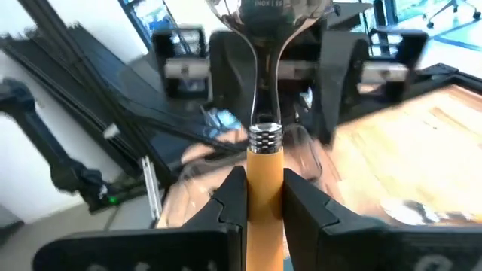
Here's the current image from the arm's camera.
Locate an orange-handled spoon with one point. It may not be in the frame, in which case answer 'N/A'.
[265, 177]
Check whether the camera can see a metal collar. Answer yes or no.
Yes.
